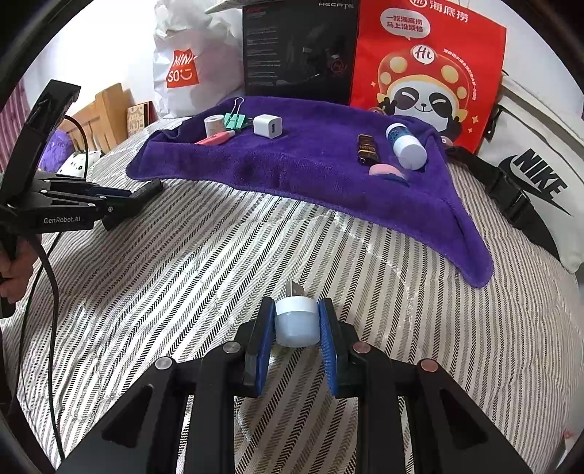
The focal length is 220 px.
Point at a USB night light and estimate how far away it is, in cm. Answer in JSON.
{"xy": [296, 323], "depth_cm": 9.8}
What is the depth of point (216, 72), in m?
0.305
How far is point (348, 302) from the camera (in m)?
0.131
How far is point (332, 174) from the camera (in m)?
0.158
